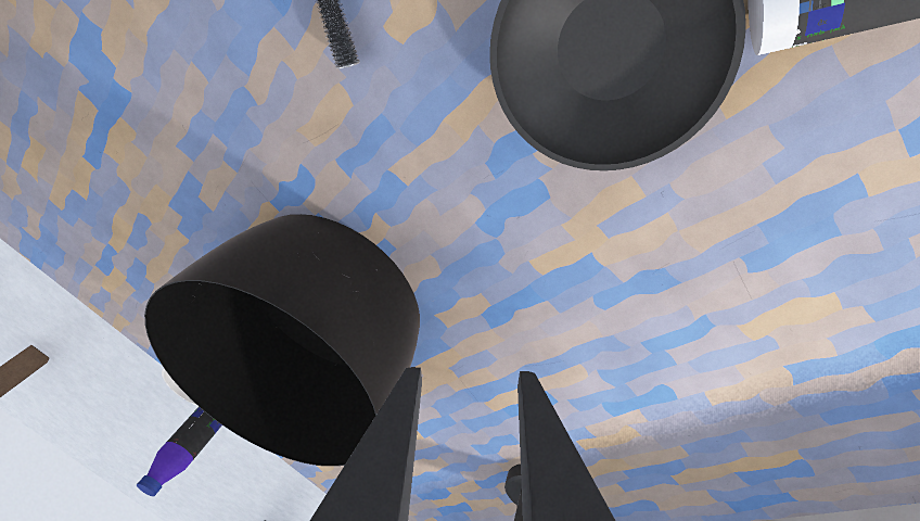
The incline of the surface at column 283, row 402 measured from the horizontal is 86°.
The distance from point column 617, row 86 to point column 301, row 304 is 284 mm.
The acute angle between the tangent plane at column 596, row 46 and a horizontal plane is 0°.
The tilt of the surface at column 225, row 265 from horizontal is 89°.
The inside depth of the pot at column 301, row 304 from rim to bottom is 127 mm.
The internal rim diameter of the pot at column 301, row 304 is 243 mm.
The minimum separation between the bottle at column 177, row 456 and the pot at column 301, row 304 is 252 mm.
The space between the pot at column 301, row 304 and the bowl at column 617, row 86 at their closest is 196 mm.
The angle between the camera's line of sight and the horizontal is 50°.
